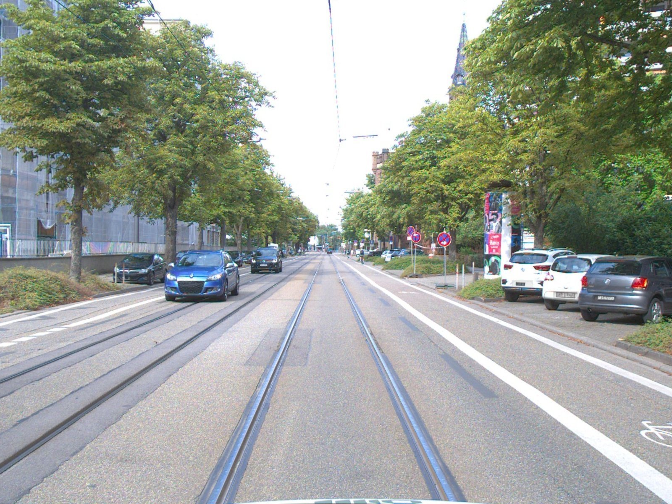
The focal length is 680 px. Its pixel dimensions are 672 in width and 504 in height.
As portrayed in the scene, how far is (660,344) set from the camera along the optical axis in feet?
34.2

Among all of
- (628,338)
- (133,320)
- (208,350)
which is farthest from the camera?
(133,320)

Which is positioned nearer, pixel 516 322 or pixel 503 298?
pixel 516 322

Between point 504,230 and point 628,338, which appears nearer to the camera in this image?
point 628,338

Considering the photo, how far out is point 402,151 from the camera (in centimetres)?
4365

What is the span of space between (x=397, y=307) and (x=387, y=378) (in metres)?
10.6

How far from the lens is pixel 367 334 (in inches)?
485

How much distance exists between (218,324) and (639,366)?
7865 millimetres

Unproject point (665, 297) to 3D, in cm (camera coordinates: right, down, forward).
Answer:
(720, 94, 1484)

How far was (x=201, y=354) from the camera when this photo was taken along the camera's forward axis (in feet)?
32.2

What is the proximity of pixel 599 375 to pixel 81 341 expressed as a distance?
808cm

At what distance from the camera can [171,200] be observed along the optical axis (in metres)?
36.9

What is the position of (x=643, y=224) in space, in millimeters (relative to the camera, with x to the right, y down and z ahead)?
(12367, -1053, 27334)

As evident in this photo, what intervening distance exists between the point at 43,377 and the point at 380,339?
18.5 feet

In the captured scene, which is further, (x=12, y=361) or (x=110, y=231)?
(x=110, y=231)

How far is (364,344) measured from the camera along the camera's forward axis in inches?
440

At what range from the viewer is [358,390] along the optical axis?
7.43 meters

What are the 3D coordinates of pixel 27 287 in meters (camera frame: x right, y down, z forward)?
(-8.49, 0.92, 18.58)

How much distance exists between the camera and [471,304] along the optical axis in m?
20.9

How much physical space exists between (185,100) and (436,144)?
50.7ft

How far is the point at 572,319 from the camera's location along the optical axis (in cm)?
1590

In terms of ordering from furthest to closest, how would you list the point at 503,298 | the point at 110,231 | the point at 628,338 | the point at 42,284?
1. the point at 110,231
2. the point at 503,298
3. the point at 42,284
4. the point at 628,338

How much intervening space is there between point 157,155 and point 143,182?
4.72 ft
